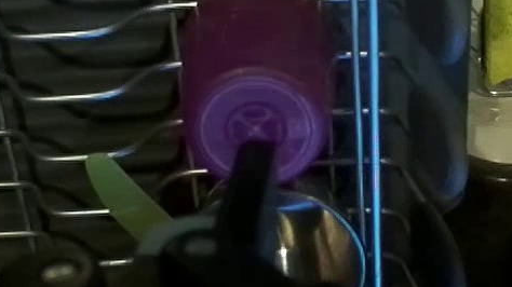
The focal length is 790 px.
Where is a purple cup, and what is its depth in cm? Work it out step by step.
Location: (258, 44)
Endpoints: (180, 77), (330, 81)
Size in the image = √((330 - 180)² + (81 - 77)²) = 150 px
True size ≈ 6.3 cm
Depth = focal length × true size / size in the image = 790 × 6.3 / 150 = 33.2 cm
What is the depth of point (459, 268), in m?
0.34
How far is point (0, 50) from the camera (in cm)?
39.8
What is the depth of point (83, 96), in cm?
41.1
